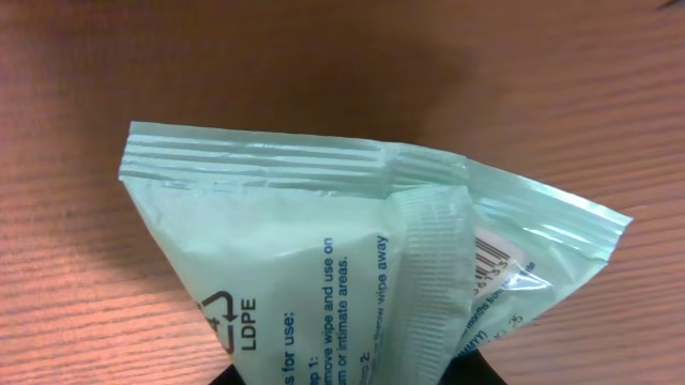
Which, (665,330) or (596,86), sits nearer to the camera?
(596,86)

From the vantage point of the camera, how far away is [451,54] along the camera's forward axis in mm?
91

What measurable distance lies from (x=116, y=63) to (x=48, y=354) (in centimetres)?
9.3

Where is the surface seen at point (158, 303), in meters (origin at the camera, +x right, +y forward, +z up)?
(-0.057, 0.106, -0.034)

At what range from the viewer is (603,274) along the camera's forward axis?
115mm

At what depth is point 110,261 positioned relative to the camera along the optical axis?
0.330ft

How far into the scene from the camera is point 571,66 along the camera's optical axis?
0.311 feet

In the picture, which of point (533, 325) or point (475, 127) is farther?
point (533, 325)

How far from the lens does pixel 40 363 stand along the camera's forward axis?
108 mm

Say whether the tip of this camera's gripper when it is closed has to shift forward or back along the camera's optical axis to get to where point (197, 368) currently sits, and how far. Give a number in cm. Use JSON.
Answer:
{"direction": "forward", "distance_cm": 1.8}

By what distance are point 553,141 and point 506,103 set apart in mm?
19

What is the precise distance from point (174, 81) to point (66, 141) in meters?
0.033

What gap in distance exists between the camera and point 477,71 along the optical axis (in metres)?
0.093

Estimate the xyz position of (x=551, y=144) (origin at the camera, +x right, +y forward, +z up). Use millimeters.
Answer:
(60, 101, 14)

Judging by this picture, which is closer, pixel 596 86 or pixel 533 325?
pixel 596 86

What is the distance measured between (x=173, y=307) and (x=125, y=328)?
0.056 feet

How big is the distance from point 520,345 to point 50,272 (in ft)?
0.499

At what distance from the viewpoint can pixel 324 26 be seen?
8.7cm

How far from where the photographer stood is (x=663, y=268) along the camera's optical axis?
0.382ft

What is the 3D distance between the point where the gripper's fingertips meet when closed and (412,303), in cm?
3.5

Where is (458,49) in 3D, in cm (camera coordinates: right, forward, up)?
(3.0, 9.1, 3.8)

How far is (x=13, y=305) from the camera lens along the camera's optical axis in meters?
0.102

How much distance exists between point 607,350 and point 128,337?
0.540ft

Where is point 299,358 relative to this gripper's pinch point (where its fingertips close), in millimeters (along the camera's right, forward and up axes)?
(-8, -31, 3)

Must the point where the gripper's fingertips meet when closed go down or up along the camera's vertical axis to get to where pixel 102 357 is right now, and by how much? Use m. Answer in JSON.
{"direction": "down", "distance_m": 0.019}
